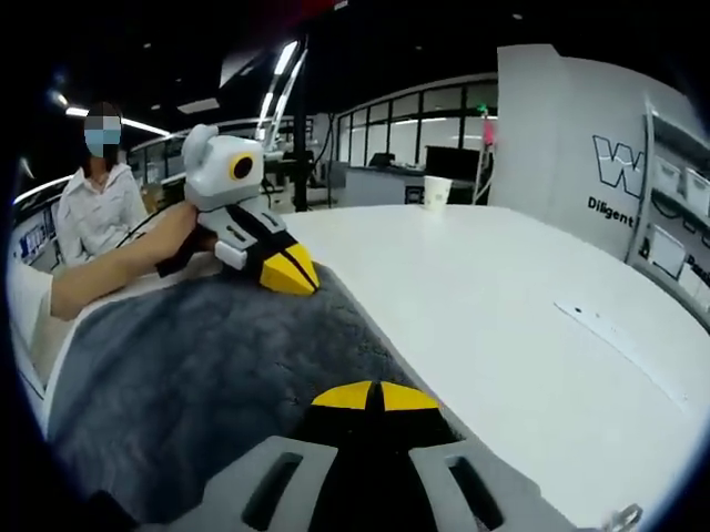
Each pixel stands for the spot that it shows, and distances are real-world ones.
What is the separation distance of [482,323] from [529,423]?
0.325ft

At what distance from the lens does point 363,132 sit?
5.278 metres

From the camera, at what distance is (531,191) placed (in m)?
1.841

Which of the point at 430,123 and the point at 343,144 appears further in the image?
the point at 343,144

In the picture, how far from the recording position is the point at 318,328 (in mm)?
158

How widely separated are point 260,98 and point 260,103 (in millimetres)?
344

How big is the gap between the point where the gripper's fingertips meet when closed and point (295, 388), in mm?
54

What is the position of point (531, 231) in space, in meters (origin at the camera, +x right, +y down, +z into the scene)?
(0.439, -0.125, 0.516)

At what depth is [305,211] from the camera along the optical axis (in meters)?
0.639

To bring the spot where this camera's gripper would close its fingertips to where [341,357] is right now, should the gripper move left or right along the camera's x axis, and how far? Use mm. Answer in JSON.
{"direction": "left", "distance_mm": 29}

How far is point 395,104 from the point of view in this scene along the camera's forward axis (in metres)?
4.053

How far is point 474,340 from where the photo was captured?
0.161m

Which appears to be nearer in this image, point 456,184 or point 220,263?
point 220,263

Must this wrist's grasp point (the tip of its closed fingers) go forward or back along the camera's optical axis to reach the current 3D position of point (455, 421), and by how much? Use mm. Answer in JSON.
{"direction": "back", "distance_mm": 29}

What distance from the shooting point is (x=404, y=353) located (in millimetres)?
149

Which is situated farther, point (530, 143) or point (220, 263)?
point (530, 143)

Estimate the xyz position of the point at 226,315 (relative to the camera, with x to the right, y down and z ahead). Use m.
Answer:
(-0.113, 0.030, 0.160)

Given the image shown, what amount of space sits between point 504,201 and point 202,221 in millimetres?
2635

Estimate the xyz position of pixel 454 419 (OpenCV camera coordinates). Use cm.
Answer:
(4.4, 7.4, 10.1)

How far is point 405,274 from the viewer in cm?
25.1

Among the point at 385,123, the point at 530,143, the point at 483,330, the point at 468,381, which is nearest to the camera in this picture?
the point at 468,381

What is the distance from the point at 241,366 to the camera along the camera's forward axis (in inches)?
4.75

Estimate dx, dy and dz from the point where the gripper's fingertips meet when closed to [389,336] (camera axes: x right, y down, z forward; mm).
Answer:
(3, -13, 36)

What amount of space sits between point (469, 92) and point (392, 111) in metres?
2.083

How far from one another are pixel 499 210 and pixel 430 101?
3952 millimetres

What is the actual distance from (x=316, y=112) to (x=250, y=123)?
1.967 metres

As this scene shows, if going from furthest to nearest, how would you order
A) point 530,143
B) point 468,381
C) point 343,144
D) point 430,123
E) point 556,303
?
point 343,144 → point 430,123 → point 530,143 → point 556,303 → point 468,381
